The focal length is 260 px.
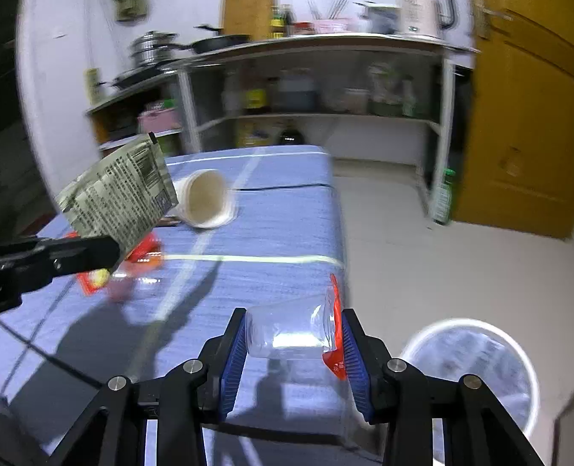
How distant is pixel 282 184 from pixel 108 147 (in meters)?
1.379

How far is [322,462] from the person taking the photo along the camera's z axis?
0.101m

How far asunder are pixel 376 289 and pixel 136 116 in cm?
140.6

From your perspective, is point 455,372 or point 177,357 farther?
point 455,372

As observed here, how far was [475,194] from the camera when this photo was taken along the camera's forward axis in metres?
0.879

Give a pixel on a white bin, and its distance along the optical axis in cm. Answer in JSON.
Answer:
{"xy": [468, 348], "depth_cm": 31.5}

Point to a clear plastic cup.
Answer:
(289, 334)

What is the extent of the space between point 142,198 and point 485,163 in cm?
112.7

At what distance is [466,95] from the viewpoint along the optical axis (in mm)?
749

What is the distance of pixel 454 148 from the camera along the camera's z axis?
87.6 cm

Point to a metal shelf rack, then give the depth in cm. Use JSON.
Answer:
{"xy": [315, 94], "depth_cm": 108.0}

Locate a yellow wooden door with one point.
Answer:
(527, 115)

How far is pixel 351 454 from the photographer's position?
10.3 centimetres

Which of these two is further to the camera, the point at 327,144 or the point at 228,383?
the point at 327,144

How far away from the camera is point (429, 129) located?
1.063 m

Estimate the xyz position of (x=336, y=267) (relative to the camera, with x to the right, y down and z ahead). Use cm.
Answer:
(4.5, 3.1, 23.4)

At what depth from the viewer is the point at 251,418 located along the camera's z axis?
0.416ft

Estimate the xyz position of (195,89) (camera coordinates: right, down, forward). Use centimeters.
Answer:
(-40.7, -64.5, 99.2)

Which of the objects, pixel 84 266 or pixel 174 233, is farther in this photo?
pixel 174 233

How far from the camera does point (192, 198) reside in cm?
28.0

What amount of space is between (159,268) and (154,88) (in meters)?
1.217
